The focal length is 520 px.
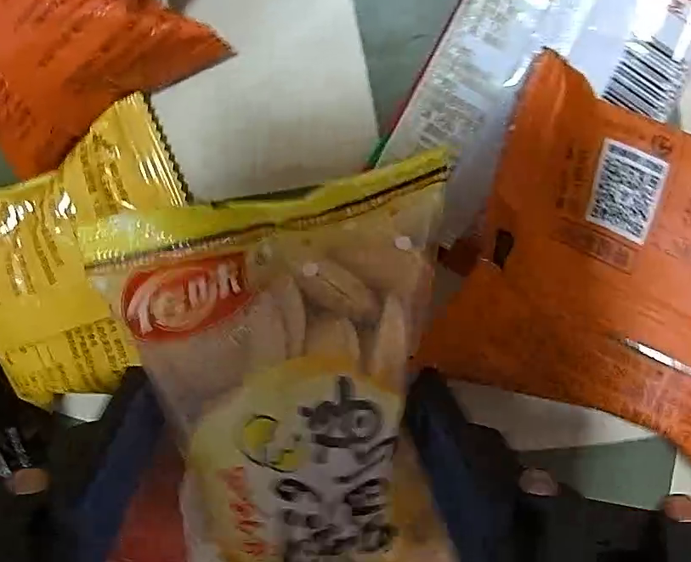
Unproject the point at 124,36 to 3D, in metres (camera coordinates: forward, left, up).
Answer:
(0.088, 0.042, 0.048)

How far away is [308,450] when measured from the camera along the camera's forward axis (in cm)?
9.5

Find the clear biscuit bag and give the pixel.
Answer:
[310,415]

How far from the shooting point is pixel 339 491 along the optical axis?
0.099m

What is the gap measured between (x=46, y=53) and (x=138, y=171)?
0.110 feet

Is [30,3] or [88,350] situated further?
[88,350]

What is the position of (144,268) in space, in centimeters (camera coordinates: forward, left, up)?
(8.6, 3.4, 0.2)

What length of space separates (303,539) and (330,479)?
0.060ft

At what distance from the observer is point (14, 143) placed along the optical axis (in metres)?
0.104

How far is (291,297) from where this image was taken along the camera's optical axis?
0.088 meters

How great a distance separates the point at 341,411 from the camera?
94mm

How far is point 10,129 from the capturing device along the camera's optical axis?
102 millimetres

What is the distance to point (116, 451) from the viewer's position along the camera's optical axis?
8.2 centimetres

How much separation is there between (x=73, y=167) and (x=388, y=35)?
0.256 feet

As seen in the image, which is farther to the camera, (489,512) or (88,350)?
(88,350)

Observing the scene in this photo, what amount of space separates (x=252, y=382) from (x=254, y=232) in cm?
2.7

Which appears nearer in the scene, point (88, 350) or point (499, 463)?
point (499, 463)

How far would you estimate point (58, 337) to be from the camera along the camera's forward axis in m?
0.113
